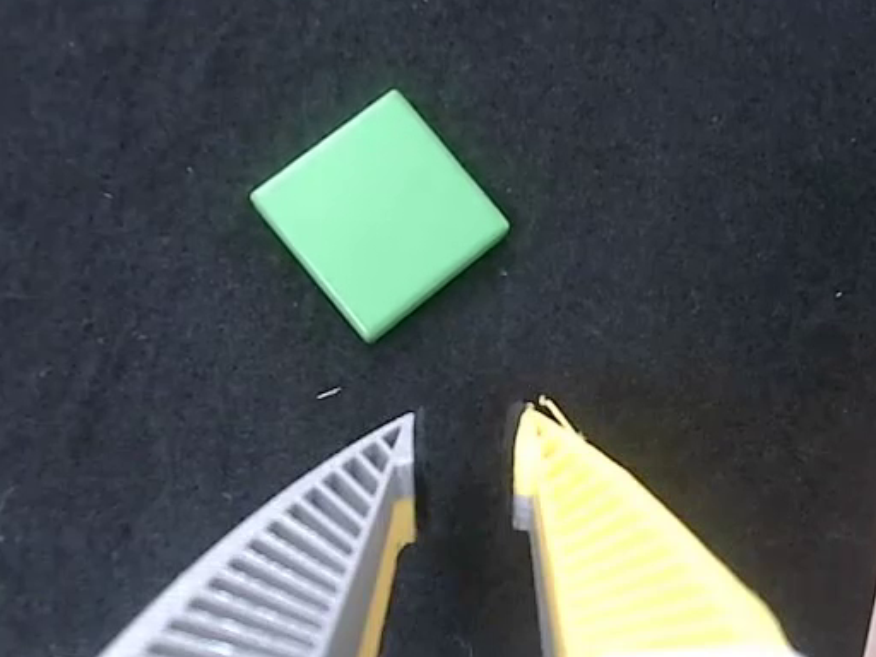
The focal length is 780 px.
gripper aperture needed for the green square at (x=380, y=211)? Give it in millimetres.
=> 34 millimetres
